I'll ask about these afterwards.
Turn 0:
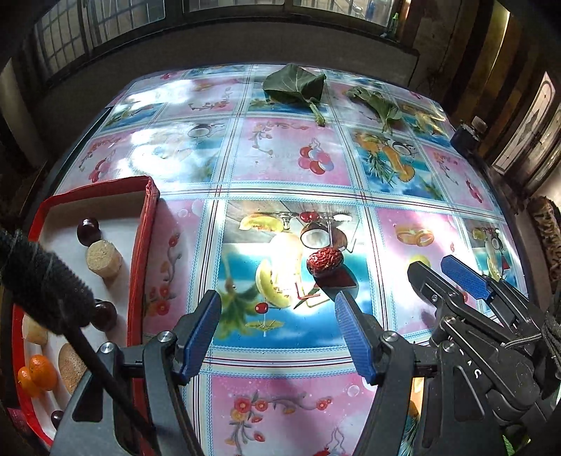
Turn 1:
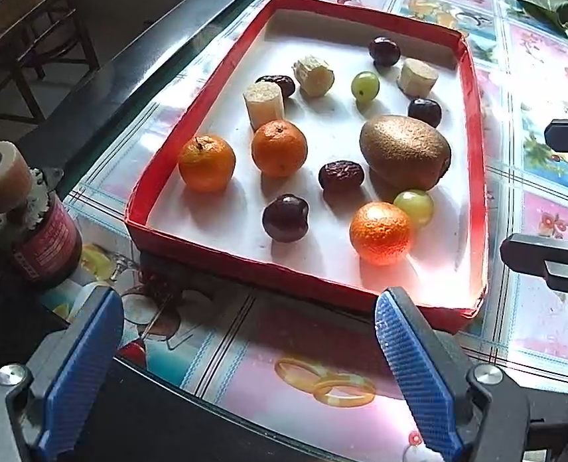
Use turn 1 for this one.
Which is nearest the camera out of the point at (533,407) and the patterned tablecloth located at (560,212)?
That would be the point at (533,407).

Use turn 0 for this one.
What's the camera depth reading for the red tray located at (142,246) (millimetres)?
Looks like 140 mm.

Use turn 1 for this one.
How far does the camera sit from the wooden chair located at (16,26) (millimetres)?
956 mm, roughly.

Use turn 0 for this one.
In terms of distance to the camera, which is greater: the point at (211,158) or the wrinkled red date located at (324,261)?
The point at (211,158), by depth.

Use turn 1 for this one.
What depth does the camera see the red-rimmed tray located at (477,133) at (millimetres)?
Looks like 269 mm.

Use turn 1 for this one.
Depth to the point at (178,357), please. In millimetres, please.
205 mm.

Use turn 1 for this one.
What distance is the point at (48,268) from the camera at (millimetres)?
Roughly 210 mm.

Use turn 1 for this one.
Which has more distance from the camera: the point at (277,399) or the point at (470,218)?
The point at (470,218) lies farther out.

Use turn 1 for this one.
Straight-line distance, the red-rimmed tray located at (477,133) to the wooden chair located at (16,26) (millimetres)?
Roughly 1315 mm in a straight line.

